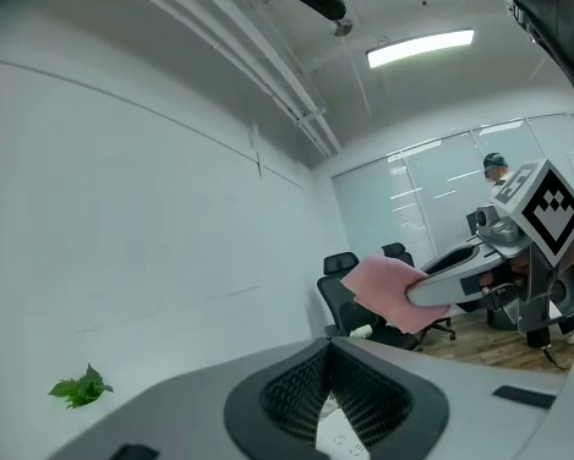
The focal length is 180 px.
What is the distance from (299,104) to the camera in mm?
1828

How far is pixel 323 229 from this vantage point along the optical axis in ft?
8.550

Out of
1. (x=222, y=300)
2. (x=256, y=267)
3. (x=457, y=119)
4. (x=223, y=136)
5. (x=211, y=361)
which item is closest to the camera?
(x=211, y=361)

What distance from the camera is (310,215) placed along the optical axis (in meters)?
2.345

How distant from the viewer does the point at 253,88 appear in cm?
217.7

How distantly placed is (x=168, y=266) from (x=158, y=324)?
26.6 cm

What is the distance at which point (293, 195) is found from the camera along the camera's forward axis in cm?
212.6

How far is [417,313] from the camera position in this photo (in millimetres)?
160

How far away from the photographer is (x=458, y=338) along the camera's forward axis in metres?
1.165

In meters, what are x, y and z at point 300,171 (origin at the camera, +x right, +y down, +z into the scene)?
(0.171, -0.807, 2.535)

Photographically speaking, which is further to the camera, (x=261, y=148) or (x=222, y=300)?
(x=261, y=148)

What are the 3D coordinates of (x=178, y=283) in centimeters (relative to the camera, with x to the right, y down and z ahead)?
(-52.4, 23.8, 82.4)

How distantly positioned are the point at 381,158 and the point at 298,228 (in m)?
1.593

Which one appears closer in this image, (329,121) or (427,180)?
(427,180)

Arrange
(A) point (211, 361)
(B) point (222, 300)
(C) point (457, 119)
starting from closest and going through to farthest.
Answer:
(A) point (211, 361) → (B) point (222, 300) → (C) point (457, 119)

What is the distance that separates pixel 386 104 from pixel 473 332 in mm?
3266

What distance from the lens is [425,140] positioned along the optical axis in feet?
6.565

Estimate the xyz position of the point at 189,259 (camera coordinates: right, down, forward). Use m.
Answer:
(-0.504, 0.143, 0.917)

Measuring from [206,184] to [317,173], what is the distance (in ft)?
6.612

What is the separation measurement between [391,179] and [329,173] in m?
0.907

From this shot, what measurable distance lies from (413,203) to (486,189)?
1.050 meters

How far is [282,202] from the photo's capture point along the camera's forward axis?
187.8 cm
